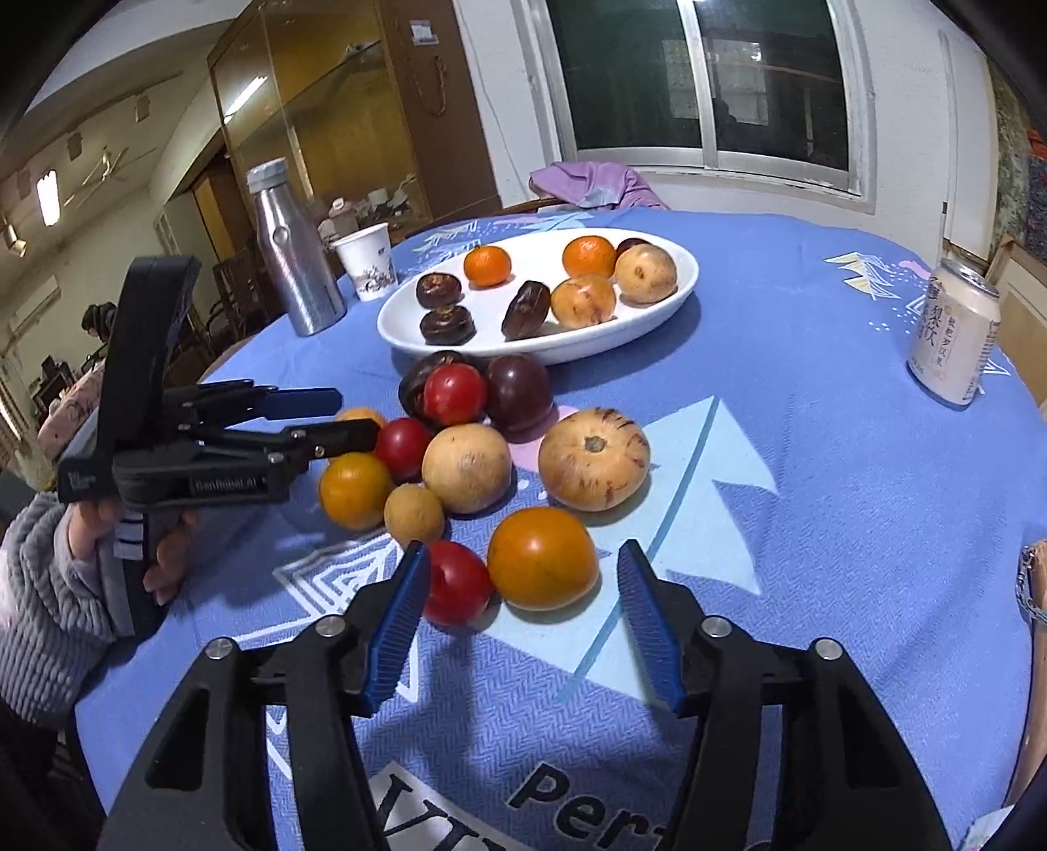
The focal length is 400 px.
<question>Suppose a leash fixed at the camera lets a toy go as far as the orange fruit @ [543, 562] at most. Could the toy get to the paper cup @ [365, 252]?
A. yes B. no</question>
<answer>B</answer>
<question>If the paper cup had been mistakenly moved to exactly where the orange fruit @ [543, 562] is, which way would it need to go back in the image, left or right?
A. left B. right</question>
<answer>A</answer>
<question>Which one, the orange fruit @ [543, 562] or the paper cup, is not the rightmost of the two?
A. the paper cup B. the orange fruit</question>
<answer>A</answer>
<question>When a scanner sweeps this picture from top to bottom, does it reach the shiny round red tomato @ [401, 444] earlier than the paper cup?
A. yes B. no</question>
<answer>B</answer>
